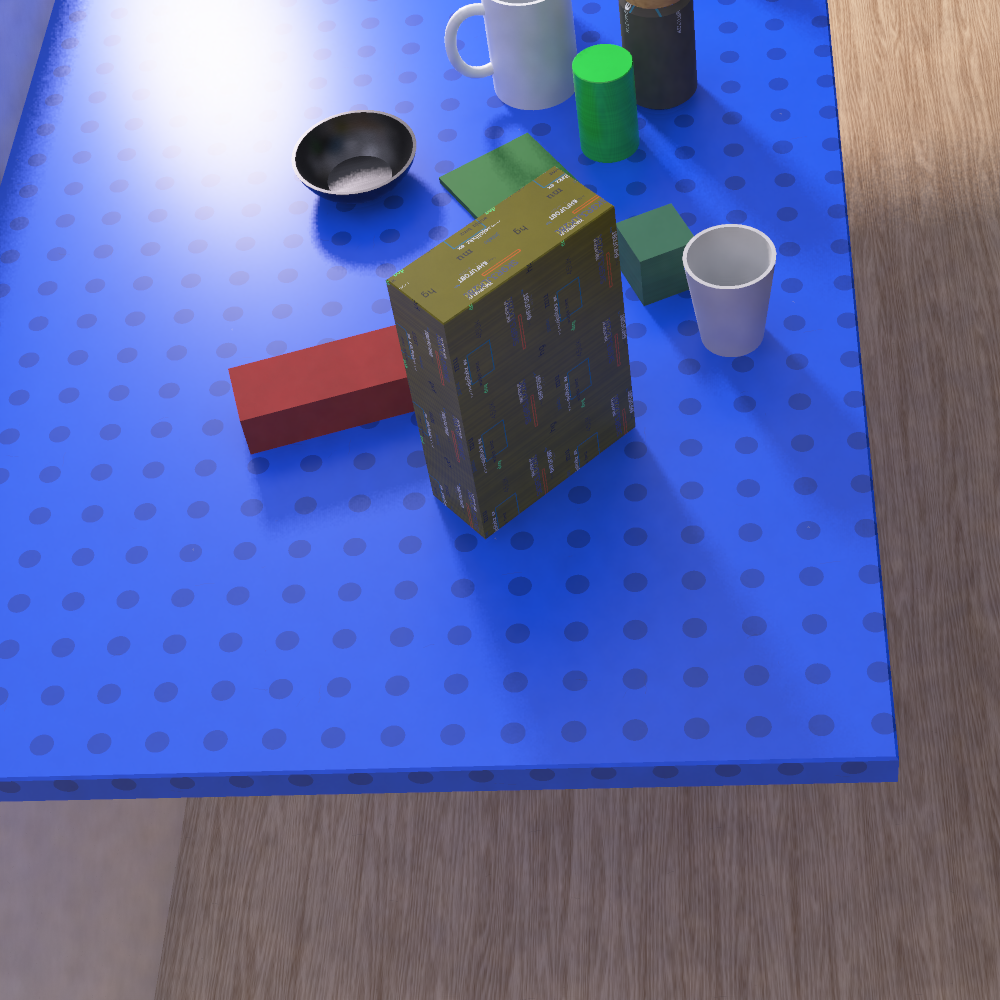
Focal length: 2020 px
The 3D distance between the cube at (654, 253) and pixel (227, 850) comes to 0.97 m.
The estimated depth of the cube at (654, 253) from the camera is 1.53 m.
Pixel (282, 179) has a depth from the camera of 1.71 m.
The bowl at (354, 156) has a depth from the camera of 1.71 m.
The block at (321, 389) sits 1.50 m from the camera.
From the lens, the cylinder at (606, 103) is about 1.63 m away.
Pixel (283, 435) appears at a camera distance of 1.51 m.
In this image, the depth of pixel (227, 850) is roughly 2.20 m.
